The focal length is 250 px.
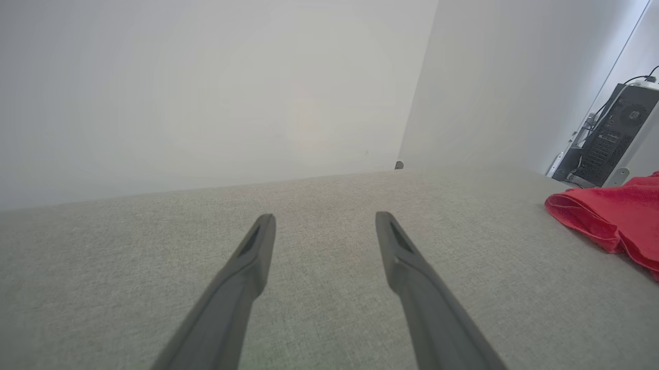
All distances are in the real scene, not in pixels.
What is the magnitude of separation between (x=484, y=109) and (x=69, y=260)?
92.4 cm

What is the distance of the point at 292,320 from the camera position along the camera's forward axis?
0.157m

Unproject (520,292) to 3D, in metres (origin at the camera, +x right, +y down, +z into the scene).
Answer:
(0.152, 0.091, 0.194)

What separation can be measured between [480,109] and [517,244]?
24.71 inches

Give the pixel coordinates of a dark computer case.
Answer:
(612,139)

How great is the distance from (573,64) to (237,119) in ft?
3.693

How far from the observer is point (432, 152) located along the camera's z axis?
760 millimetres

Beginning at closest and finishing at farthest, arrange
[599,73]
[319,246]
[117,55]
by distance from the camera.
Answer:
[319,246] < [117,55] < [599,73]

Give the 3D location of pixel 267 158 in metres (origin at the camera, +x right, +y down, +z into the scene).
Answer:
(-0.127, -0.041, 0.526)

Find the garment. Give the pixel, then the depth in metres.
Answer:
(607, 216), 0.268 metres

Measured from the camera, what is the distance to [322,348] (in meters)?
0.144

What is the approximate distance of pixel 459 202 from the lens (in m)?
0.310

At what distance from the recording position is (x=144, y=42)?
36.3cm

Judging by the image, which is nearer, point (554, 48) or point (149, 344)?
point (149, 344)

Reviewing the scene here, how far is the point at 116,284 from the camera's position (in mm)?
169

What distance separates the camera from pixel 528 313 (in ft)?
0.585

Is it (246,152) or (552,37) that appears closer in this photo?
(246,152)

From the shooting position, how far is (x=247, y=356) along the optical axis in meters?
0.136

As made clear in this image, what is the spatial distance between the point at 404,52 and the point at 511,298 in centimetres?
51.6
